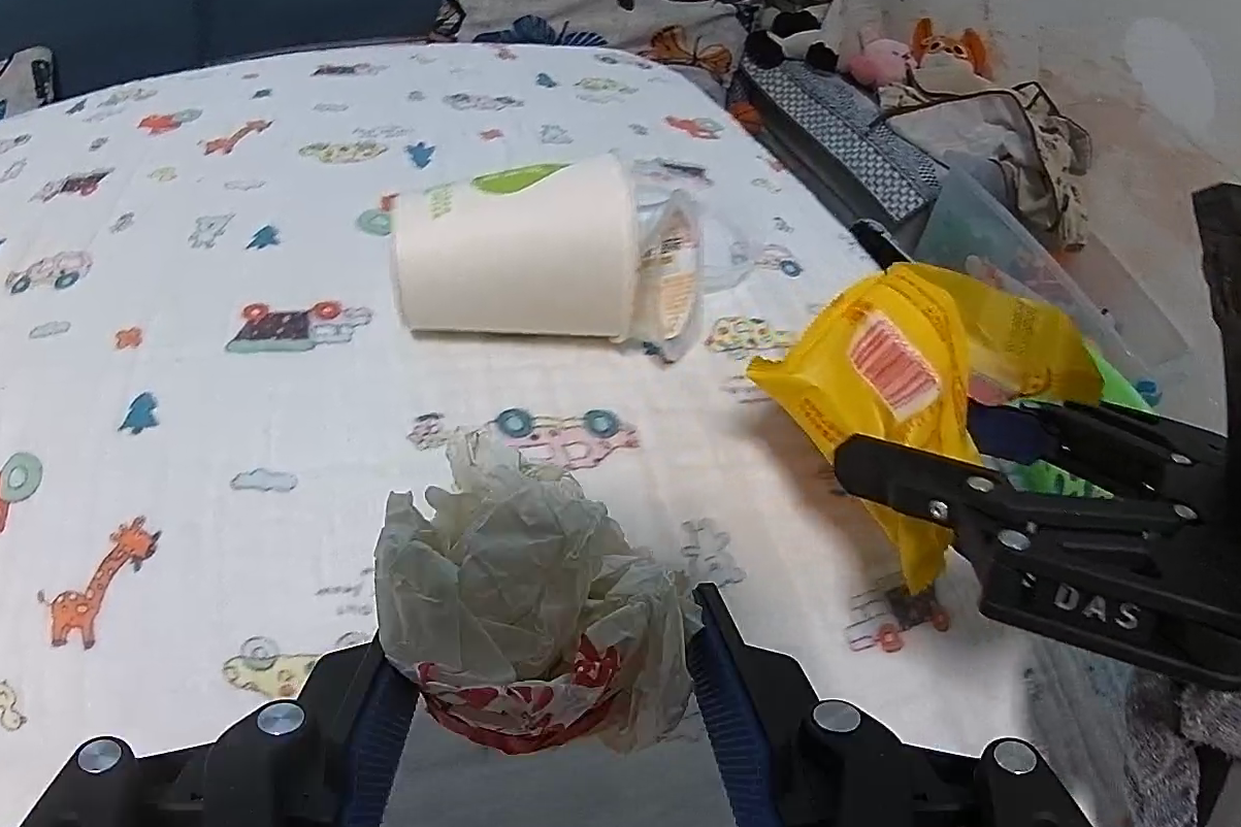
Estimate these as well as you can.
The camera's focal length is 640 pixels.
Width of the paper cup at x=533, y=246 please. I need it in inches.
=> 3.2 in
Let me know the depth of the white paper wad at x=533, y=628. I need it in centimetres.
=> 9.1 cm
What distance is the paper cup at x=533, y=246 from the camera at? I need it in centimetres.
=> 20.5 cm
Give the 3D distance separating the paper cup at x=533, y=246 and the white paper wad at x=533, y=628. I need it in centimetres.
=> 14.6 cm
